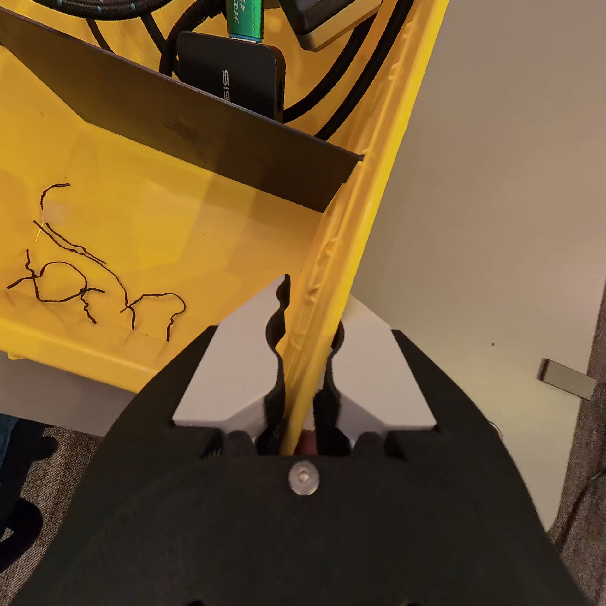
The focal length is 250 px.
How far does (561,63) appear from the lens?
0.723 ft

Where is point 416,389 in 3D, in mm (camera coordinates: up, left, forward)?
(-24, -32, 72)

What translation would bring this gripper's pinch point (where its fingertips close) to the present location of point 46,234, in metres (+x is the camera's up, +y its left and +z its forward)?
(0.033, 0.177, 0.023)

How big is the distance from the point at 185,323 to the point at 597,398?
148.2 cm

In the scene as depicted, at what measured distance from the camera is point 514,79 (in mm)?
216

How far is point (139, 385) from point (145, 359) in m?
0.01

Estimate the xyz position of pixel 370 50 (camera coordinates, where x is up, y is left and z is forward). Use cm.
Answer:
(17.8, -4.7, 17.9)

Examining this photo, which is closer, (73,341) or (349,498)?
(349,498)

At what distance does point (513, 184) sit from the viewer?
0.21 m

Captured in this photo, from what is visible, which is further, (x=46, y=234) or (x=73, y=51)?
(x=46, y=234)

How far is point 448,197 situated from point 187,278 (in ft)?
0.71

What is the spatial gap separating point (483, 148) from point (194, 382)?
274mm

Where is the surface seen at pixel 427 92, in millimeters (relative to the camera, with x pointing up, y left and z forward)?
(173, -102, 210)

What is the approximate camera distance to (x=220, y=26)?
0.19m

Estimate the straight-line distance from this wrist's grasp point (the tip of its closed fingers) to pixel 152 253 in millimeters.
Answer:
115

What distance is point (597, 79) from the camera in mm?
222

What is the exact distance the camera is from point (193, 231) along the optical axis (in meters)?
0.19

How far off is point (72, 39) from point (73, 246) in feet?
0.39

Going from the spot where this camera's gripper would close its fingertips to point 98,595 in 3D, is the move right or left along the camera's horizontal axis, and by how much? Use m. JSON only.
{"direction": "left", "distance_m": 0.030}

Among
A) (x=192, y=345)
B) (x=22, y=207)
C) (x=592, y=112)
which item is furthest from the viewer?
(x=592, y=112)

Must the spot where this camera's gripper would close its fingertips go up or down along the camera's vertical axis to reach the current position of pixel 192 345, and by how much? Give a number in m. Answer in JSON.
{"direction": "down", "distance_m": 0.029}

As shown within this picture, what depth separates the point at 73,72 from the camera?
0.13 m

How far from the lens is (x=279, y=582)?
0.04 m

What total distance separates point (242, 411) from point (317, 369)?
3.5 cm

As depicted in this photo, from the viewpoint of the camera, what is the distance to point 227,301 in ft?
0.61

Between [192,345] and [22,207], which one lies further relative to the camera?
[22,207]

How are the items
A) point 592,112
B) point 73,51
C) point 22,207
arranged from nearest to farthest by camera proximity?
point 73,51 → point 22,207 → point 592,112
